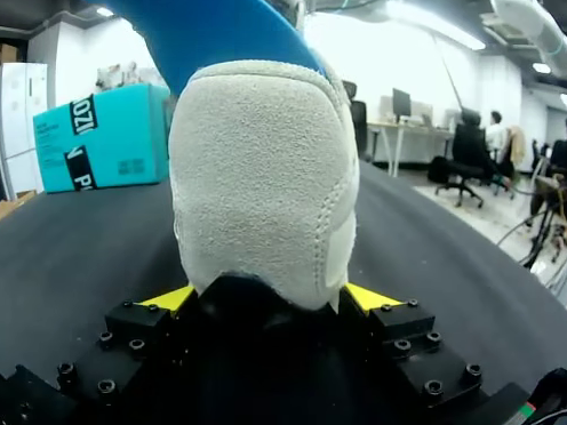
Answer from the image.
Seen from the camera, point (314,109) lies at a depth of 75 millimetres.
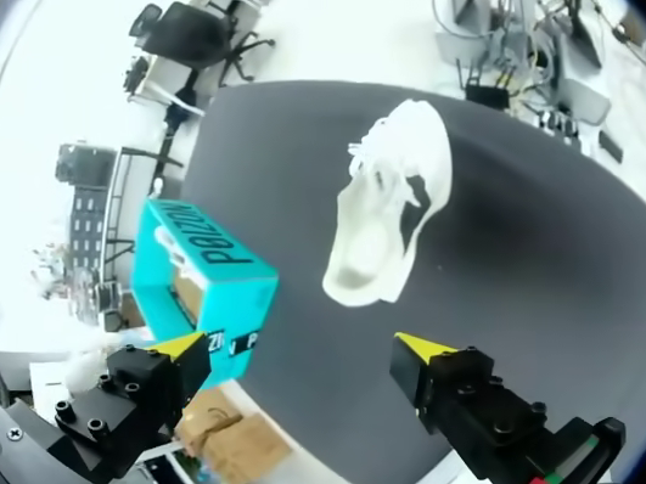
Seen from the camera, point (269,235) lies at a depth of 496 millimetres.
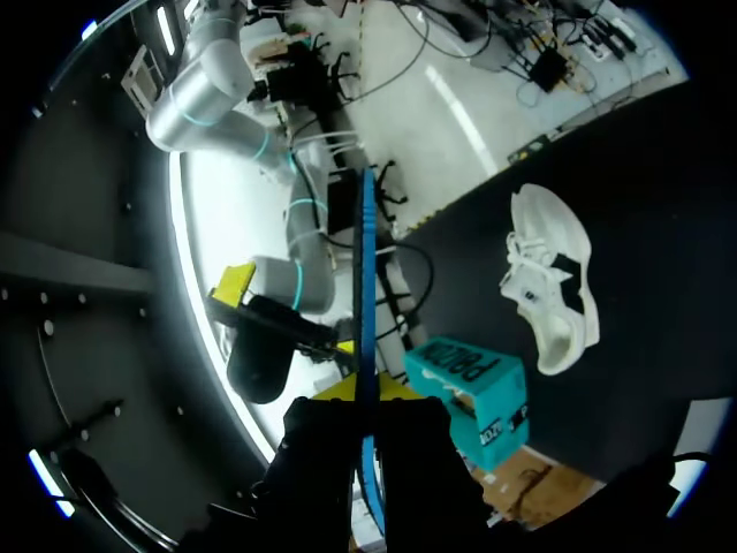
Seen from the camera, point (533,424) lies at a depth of 447 millimetres.
